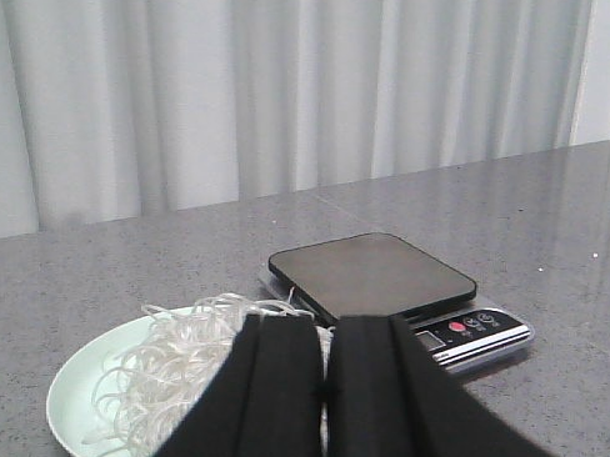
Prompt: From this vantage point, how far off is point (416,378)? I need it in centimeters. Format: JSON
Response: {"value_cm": 9.0}

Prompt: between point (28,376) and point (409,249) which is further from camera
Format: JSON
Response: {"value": "point (409,249)"}

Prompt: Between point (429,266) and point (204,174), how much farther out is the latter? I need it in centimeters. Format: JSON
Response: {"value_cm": 26.1}

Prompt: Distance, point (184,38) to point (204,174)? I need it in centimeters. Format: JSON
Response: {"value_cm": 16.8}

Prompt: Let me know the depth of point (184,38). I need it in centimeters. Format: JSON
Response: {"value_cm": 72.8}

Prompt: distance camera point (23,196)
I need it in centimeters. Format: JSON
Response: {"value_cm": 69.1}

